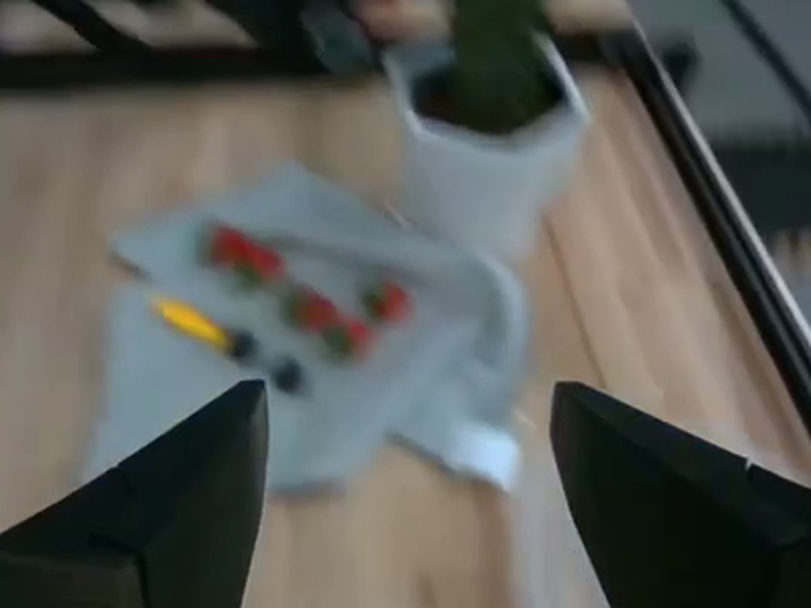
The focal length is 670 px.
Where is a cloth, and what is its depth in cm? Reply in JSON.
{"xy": [424, 394], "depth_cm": 46.9}
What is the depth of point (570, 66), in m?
0.723
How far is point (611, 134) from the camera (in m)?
0.655
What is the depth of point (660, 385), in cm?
48.4
